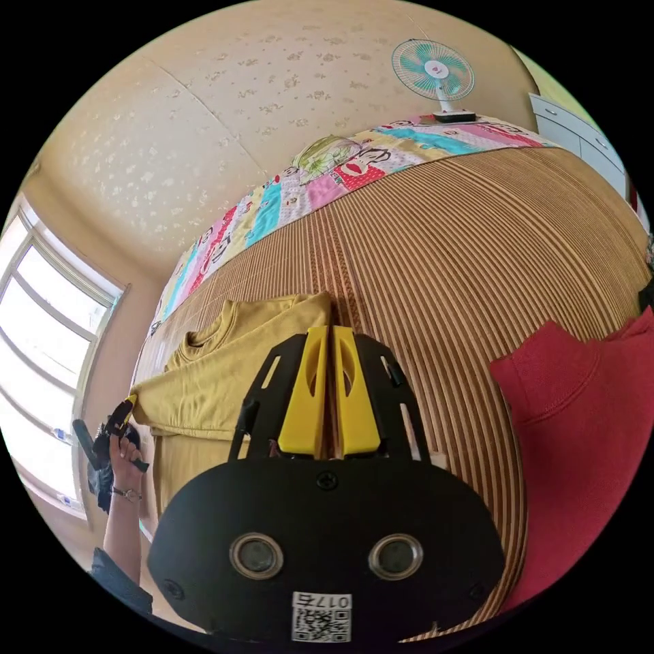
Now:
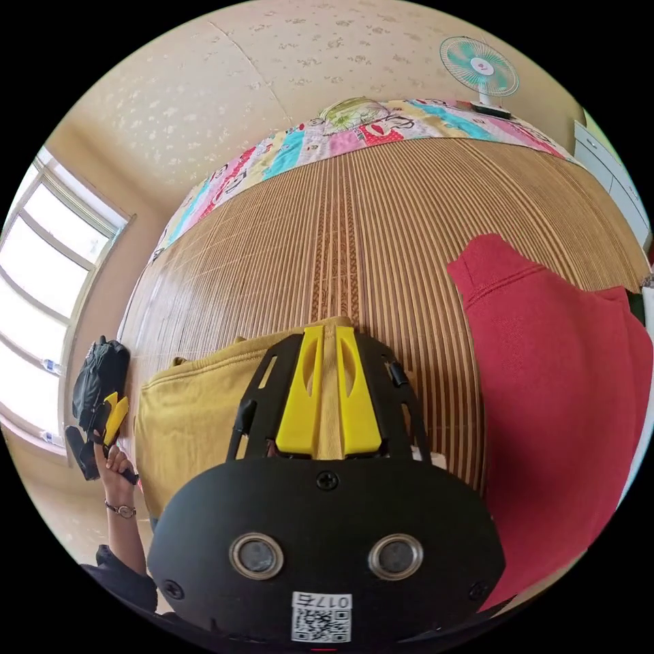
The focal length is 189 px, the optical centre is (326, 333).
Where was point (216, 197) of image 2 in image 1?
[204, 267]
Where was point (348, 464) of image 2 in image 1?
on the gripper
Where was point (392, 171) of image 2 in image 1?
[385, 217]
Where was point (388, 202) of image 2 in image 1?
[393, 263]
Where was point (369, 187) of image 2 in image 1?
[364, 244]
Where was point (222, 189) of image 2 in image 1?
[209, 257]
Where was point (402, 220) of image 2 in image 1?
[415, 288]
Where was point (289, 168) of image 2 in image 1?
[272, 230]
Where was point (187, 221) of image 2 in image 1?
[179, 293]
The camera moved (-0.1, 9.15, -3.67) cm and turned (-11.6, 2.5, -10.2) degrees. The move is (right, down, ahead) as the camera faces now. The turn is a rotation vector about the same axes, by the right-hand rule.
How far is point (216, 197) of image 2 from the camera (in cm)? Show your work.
In image 1: (204, 267)
Lens distortion: too large to triangulate
Depth by eye ≈ 65.2 cm
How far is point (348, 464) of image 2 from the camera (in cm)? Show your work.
In image 1: it moves with the camera, so can't triangulate
Depth by eye ≈ 4.8 cm
